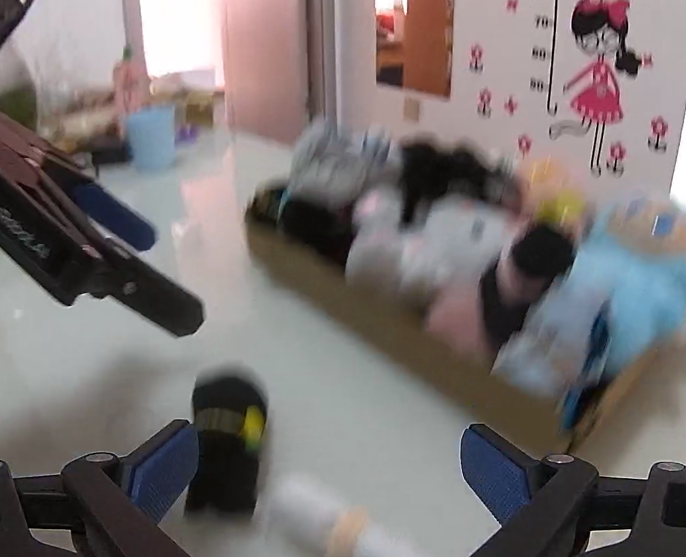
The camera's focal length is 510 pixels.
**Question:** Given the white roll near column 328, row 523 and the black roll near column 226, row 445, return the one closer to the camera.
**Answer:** the white roll

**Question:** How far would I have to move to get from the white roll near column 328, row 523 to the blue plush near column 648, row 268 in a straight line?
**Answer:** 0.234 m

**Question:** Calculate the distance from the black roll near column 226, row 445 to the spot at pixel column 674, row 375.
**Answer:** 0.303 m

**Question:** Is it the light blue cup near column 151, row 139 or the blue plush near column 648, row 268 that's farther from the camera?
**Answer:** the light blue cup

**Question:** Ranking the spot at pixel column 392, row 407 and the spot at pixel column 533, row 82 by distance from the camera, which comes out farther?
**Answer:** the spot at pixel column 533, row 82

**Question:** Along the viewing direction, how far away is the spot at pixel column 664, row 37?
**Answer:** 0.972 m

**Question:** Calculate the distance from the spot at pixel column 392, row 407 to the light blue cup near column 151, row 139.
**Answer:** 0.550 m

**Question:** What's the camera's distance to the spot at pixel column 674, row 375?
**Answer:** 0.303 m

